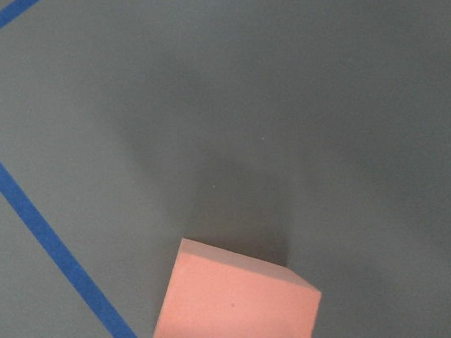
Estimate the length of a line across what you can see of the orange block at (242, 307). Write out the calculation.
True size ≈ 6.2 cm
Endpoints: (167, 287), (313, 326)
Apparent size = √((313 − 167)² + (326 − 287)²) = 151 px
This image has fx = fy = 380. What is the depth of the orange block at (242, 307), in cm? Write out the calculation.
Depth = focal length × true size / apparent size = 380 × 6.2 / 151 = 15.6 cm
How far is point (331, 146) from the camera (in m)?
0.232
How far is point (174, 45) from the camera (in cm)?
24.0
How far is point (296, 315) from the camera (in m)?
0.157
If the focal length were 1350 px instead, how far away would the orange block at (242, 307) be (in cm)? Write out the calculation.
Depth = focal length × true size / apparent size = 1350 × 6.2 / 151 = 55.4 cm
